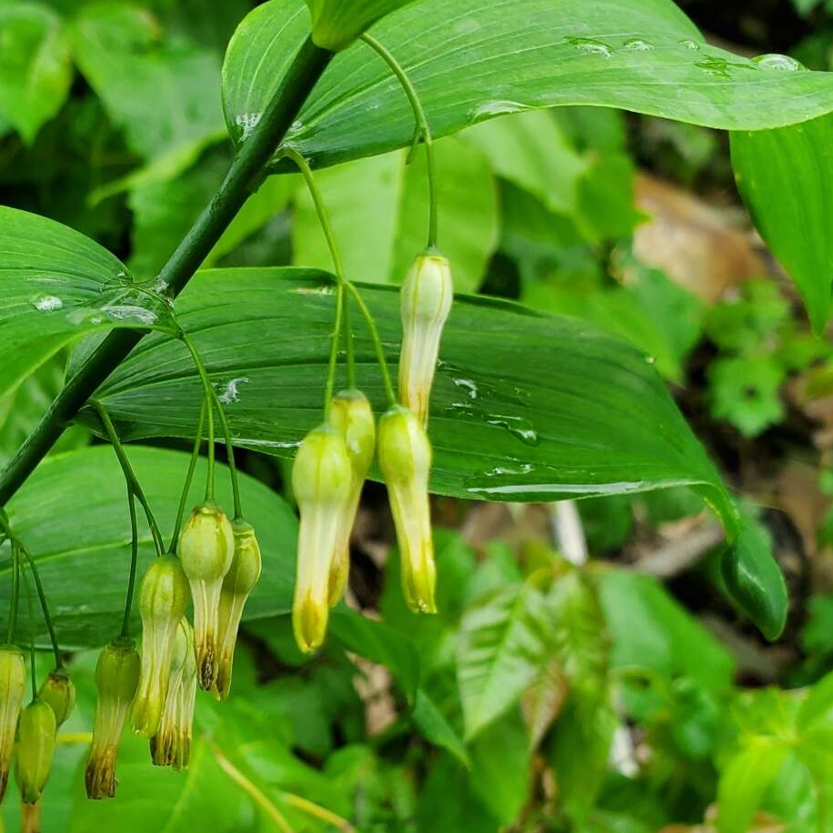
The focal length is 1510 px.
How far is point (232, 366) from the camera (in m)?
0.16
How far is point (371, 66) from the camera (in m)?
0.15
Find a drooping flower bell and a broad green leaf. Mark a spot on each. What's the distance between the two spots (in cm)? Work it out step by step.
Drooping flower bell: pixel (318, 527), depth ~ 13.3 cm
Broad green leaf: pixel (478, 406), depth ~ 16.0 cm
Difference across the image ~ 2.3 cm
Depth difference = 16.0 - 13.3 = 2.7 cm
Distance = sqrt(difference across the image**2 + depth difference**2) = sqrt(2.3**2 + 2.7**2) = 3.5 cm
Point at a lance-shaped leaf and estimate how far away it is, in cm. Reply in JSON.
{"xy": [100, 542], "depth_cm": 20.4}
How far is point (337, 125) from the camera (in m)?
0.15
